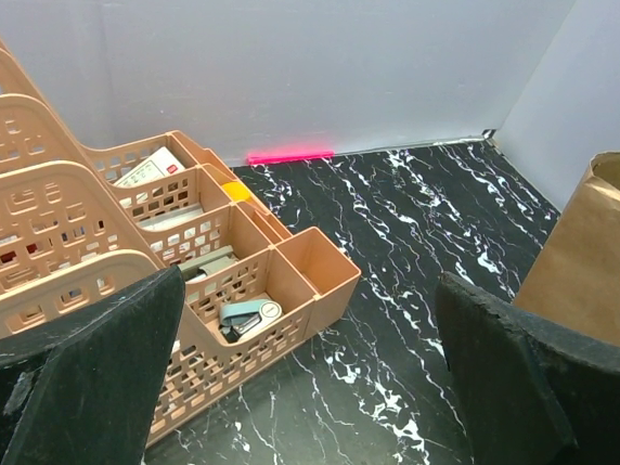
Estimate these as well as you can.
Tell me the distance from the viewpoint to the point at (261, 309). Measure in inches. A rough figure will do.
19 inches
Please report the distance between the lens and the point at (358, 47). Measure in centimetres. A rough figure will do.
66 centimetres
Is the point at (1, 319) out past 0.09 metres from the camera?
Yes
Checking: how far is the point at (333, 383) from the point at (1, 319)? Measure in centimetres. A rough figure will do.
35 centimetres
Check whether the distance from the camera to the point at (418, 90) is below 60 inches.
Yes
